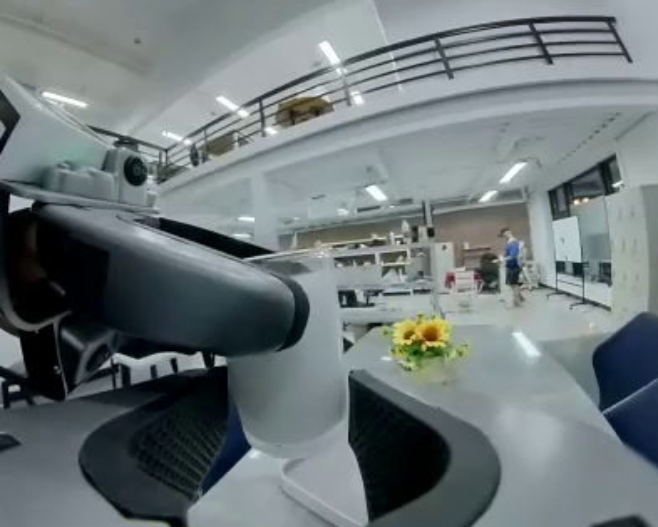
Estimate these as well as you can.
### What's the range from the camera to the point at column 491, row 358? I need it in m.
0.728m

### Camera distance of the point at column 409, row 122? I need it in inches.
100.6in

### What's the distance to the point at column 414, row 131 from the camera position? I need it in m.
2.554m

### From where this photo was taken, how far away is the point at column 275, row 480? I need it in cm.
33.3cm

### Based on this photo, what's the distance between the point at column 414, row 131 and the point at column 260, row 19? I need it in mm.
3263mm

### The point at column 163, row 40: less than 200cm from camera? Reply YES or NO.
NO

